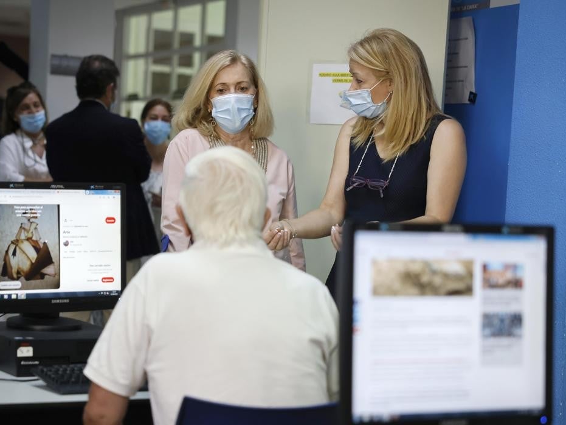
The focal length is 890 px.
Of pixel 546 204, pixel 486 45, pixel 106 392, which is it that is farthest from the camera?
pixel 486 45

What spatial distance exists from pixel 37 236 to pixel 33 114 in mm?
2730

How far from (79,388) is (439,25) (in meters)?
2.12

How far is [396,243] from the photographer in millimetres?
1506

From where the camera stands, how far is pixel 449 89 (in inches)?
149

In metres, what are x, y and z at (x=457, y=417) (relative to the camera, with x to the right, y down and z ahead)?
(0.30, 0.35, 1.54)

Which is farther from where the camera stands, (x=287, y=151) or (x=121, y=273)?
(x=287, y=151)

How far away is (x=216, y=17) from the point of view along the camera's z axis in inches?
324

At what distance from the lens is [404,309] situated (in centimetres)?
151

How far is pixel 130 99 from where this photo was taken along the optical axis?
29.8 feet

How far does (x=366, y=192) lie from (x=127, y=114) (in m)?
6.63

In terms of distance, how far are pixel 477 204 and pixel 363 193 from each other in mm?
862

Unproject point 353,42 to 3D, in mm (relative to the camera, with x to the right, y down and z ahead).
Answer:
(293, -707, 3697)

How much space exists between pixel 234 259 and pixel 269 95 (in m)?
1.98

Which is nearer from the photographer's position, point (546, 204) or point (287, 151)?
point (546, 204)

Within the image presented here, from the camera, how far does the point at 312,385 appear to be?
173cm

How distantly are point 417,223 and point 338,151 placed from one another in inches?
61.5

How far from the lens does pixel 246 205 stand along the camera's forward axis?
1.75 m

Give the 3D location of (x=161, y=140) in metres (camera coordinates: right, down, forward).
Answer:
(-0.78, -0.46, 5.68)

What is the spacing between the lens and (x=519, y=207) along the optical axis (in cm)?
247

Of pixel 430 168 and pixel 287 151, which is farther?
pixel 287 151

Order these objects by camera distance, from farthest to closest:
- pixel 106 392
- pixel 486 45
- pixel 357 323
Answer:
1. pixel 486 45
2. pixel 106 392
3. pixel 357 323

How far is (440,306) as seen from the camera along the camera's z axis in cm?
154
